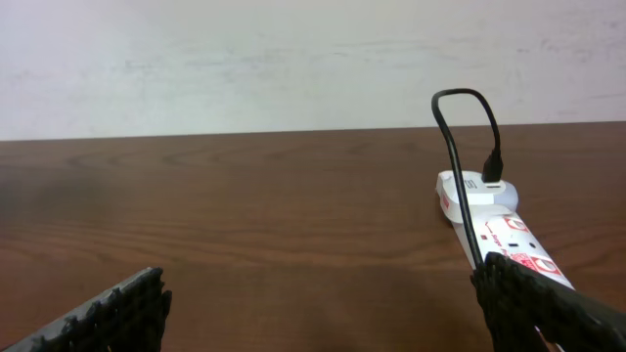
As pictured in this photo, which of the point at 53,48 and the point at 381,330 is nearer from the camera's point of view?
the point at 381,330

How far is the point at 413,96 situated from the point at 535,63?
20.2 centimetres

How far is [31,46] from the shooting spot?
0.592 m

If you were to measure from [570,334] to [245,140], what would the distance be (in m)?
0.586

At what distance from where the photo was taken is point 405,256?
0.325 metres

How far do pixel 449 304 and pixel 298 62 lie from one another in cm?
45.0

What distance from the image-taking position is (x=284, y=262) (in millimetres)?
331

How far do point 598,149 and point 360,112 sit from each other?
1.229 ft

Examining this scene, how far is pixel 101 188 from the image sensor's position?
1.623 ft

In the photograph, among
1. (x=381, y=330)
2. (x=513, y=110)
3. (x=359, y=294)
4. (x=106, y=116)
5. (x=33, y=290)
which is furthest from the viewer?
(x=106, y=116)

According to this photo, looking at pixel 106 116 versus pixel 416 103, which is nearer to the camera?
pixel 416 103

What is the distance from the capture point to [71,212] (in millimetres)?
441

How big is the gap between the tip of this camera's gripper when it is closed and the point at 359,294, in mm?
213

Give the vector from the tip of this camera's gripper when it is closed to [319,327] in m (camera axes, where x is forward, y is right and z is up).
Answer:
(0.169, 0.008, -0.093)

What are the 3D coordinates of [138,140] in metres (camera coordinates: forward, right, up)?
(0.658, -0.357, 0.071)

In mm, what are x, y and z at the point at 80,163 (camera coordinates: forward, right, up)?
(580, -423, 19)

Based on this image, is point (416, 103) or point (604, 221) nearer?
point (604, 221)

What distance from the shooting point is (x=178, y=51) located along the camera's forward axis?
57.3 centimetres

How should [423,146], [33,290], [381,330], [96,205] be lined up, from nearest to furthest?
[381,330]
[33,290]
[96,205]
[423,146]

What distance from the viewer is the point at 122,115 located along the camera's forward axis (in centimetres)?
65.0

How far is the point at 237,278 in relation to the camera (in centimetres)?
31.8

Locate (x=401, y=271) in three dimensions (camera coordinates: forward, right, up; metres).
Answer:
(0.309, 0.089, -0.095)

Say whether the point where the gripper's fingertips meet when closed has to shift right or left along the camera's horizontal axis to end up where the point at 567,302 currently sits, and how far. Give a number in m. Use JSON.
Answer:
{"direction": "right", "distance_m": 0.052}

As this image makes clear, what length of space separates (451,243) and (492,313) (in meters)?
0.281

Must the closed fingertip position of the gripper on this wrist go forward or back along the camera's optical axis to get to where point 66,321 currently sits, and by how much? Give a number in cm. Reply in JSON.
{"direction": "back", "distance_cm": 2.7}

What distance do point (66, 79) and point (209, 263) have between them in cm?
54.6

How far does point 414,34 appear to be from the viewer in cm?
52.4
